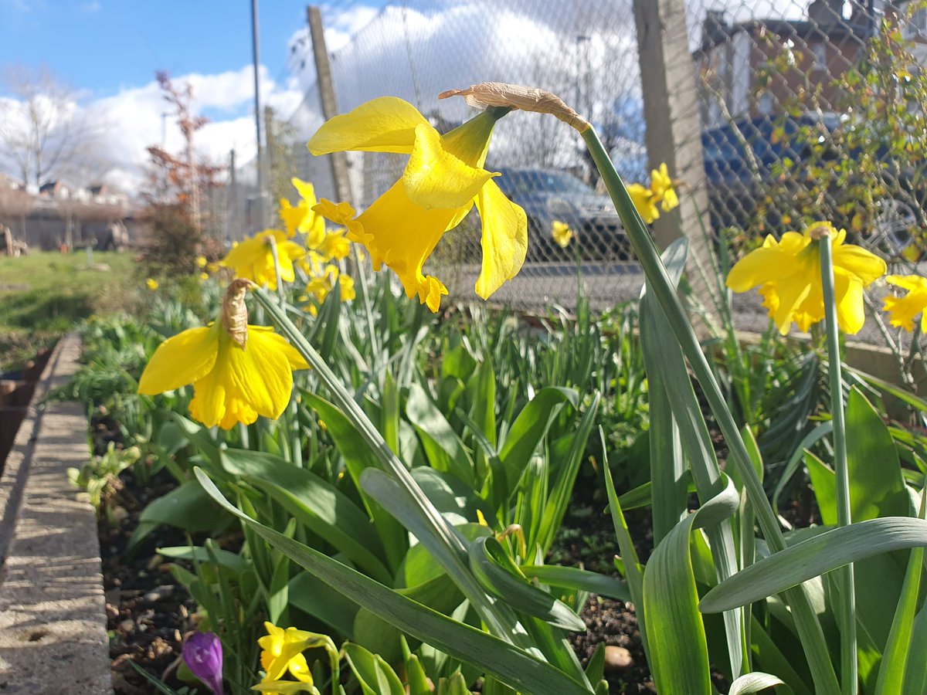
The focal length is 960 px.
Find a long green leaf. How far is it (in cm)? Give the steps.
Position in the image: (312, 504)
Endpoints: (227, 449), (390, 573)
Apparent size = √((390 − 227)² + (573 − 449)²) = 205 px
Real size ≈ 13.3 cm
Distance from the camera = focal length × real size ÷ apparent size = 960 × 13.3 ÷ 205 = 62.3 cm
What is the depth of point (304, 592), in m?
0.609
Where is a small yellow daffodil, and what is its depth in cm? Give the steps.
Position in the image: (426, 194)
Endpoints: (348, 113), (507, 278)
Apparent size = √((507 − 348)² + (278 − 113)²) = 229 px
Real size ≈ 8.7 cm
Distance from the camera = focal length × real size ÷ apparent size = 960 × 8.7 ÷ 229 = 36.5 cm
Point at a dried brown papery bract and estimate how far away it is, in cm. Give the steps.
Position in the image: (517, 101)
Endpoints: (441, 92), (588, 121)
Apparent size = √((588 − 441)² + (121 − 92)²) = 150 px
Real size ≈ 5.4 cm
Distance from the camera = focal length × real size ÷ apparent size = 960 × 5.4 ÷ 150 = 34.6 cm
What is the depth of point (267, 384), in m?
0.517
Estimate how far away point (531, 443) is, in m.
0.685
